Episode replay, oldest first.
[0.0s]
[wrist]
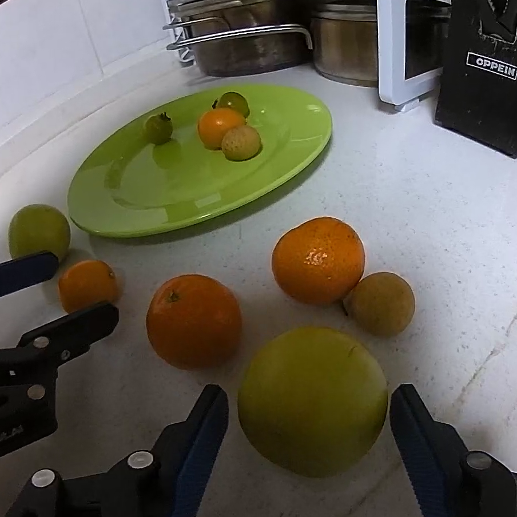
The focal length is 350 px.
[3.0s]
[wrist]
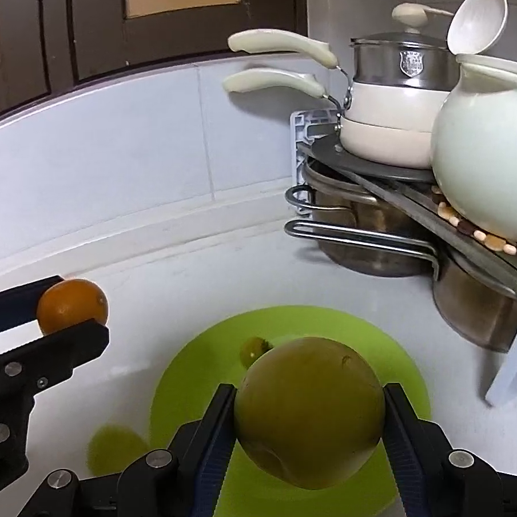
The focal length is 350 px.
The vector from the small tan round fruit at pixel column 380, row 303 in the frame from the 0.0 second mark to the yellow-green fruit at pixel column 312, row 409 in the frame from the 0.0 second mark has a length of six centimetres.
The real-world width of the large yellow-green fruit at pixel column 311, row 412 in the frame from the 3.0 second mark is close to five centimetres.
